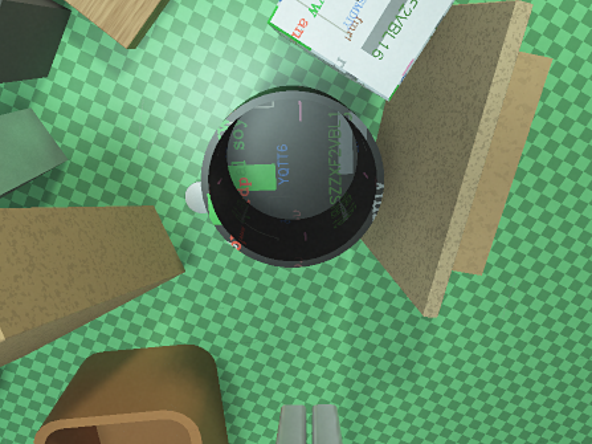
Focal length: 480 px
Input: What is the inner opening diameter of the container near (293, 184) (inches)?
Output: 3.5 inches
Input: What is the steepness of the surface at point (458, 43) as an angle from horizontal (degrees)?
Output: 78 deg
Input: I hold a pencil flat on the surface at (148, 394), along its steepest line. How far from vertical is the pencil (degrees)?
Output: 0 deg
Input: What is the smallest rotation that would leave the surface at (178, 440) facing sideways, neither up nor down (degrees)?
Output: 90 deg
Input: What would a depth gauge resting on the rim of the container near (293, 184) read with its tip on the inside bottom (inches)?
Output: 2.4 inches
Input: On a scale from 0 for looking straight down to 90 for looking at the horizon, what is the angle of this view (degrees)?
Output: 20 deg
